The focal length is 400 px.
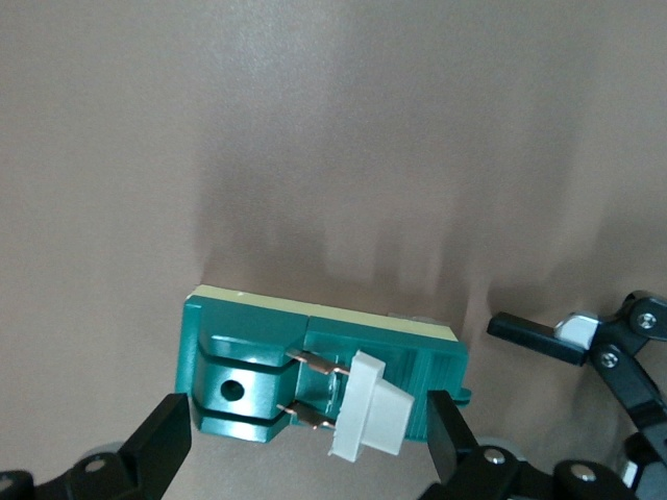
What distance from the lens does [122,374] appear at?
0.632 ft

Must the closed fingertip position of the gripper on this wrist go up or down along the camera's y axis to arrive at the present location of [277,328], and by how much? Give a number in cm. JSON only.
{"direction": "up", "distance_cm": 3.1}

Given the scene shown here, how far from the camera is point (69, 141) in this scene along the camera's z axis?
0.171 m

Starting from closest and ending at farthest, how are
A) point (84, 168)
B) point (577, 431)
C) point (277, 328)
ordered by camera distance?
point (277, 328) < point (84, 168) < point (577, 431)

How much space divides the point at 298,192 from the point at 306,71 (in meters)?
0.050

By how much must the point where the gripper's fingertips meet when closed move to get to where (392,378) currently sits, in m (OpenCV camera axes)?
(0.033, -0.011, -0.009)

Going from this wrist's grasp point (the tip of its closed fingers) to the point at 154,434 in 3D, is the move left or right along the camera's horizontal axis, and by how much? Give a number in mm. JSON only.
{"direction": "left", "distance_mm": 43}

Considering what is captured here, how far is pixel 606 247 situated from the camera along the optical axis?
0.597 feet

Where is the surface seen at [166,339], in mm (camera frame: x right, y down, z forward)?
(-80, 41, 189)

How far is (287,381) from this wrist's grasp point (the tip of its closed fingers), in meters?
0.021

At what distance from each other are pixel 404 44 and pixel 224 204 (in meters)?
0.101

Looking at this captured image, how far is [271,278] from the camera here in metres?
0.183

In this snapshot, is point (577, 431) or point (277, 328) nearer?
point (277, 328)

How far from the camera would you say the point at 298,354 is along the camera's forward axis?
5.85 inches

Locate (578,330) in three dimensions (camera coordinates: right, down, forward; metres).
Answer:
(0.099, 0.032, 0.163)

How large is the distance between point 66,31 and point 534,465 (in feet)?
0.959

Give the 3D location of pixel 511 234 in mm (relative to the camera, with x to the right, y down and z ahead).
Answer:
(79, -8, 181)

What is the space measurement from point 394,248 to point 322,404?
2.87 inches

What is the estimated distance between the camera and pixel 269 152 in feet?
0.566

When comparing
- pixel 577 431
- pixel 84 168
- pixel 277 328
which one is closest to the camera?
pixel 277 328

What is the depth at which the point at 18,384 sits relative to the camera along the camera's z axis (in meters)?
0.194

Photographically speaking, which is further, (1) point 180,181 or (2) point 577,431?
(2) point 577,431

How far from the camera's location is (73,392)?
0.194 meters

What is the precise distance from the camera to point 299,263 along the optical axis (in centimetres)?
18.2

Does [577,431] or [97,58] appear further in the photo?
[577,431]

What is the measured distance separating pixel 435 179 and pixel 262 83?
3.29 inches

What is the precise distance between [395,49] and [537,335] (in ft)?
0.435
